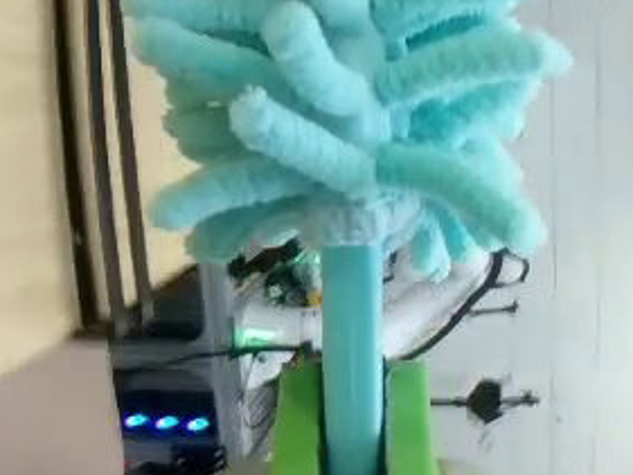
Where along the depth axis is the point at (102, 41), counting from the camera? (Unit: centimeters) 29.4 cm
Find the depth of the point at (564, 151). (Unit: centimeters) 328.3 cm
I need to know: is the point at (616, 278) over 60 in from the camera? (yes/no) Yes
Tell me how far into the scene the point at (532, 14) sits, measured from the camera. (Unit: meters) 3.199 m
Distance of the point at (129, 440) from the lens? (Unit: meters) 2.248 m
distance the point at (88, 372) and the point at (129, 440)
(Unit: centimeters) 135.8 cm
